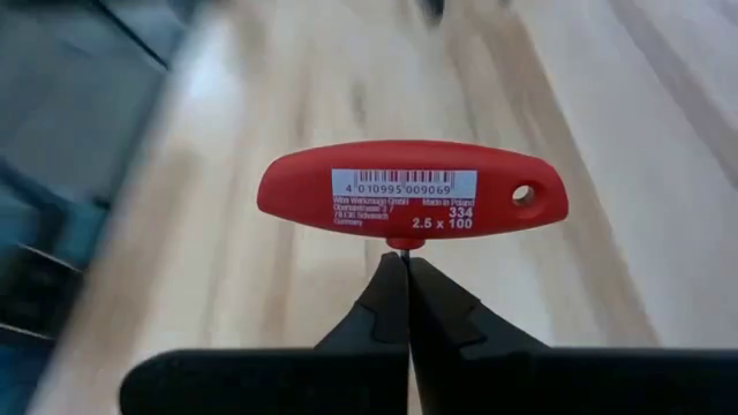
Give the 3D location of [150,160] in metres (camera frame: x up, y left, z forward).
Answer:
(0.036, 0.167, 0.278)

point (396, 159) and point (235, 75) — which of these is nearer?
point (396, 159)

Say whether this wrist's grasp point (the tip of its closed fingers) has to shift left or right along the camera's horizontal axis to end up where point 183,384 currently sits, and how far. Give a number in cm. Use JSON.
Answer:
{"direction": "left", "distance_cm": 2.8}

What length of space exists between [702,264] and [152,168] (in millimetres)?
338

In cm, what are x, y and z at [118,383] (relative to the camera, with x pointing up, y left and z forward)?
(-9.2, 13.5, 19.5)

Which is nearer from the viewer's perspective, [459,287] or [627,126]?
[459,287]

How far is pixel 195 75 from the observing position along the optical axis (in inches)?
12.81

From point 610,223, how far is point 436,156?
154 mm

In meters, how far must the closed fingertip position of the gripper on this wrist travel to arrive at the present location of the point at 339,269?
0.103

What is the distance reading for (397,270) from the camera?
0.092 metres

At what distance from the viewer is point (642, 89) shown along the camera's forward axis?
23.4 cm

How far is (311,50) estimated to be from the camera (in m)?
0.314

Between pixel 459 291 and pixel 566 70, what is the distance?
236mm

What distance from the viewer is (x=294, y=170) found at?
9.0cm

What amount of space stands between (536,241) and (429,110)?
4.50 inches

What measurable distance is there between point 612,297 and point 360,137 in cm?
17.1

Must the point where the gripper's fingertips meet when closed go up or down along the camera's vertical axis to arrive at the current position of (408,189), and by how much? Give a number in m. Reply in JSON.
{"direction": "up", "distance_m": 0.023}

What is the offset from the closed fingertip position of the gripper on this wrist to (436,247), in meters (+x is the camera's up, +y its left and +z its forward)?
(-0.002, -0.024, 0.096)

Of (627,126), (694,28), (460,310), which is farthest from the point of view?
(694,28)

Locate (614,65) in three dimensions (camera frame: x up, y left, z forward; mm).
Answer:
(97, -162, 248)

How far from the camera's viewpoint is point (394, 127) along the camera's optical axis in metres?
0.253

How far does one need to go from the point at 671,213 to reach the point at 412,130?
151 mm

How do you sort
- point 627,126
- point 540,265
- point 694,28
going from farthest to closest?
point 694,28 → point 627,126 → point 540,265

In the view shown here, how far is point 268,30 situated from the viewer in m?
0.341

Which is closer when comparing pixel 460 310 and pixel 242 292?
pixel 460 310

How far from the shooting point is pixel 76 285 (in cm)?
23.0

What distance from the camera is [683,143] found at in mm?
210
